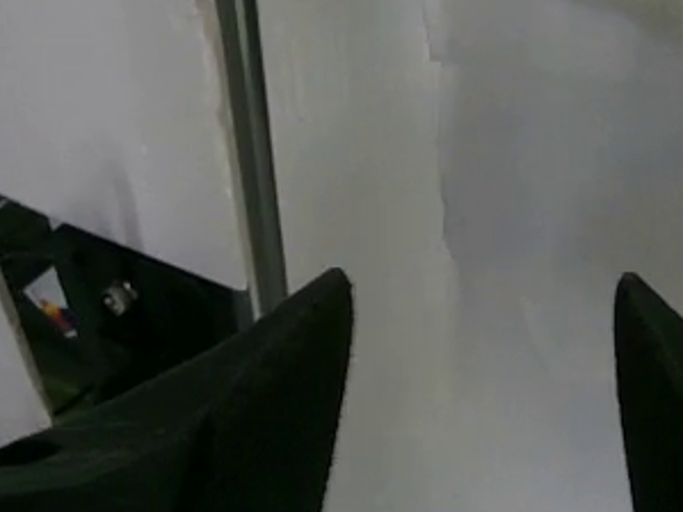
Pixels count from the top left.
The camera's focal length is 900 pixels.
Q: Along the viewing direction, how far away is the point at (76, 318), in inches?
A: Around 14.4 inches
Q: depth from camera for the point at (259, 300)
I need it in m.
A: Around 0.308 meters
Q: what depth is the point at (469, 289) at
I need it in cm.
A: Around 25.8 centimeters
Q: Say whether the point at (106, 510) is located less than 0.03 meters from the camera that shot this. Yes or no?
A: No
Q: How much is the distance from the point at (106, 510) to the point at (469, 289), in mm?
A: Around 200 millimeters
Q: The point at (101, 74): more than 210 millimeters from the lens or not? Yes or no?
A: Yes
